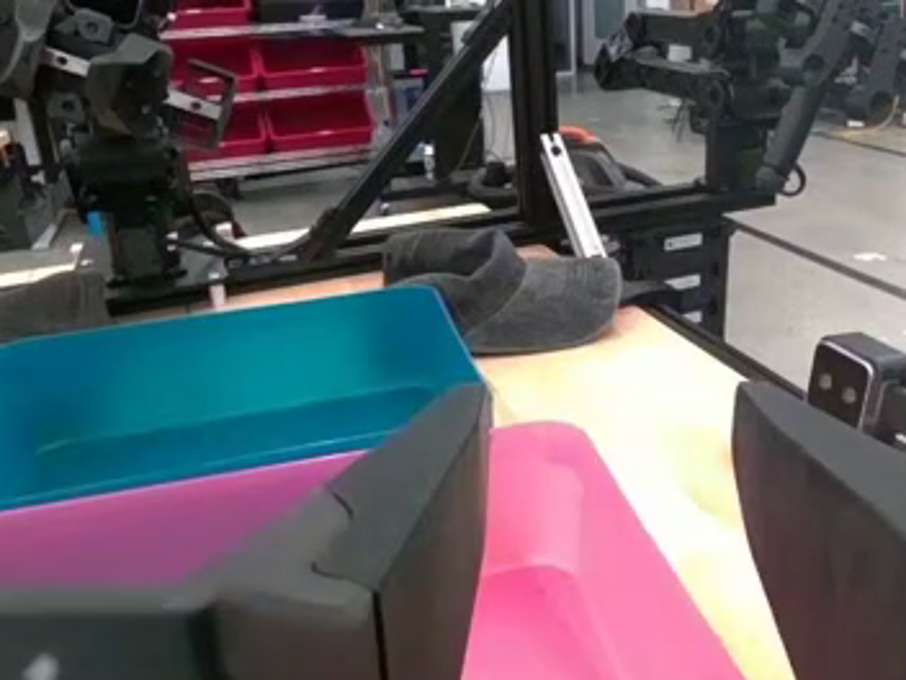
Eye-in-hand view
From the fingertips, the distance to the pink bin at (598,660) comes to 25 centimeters.
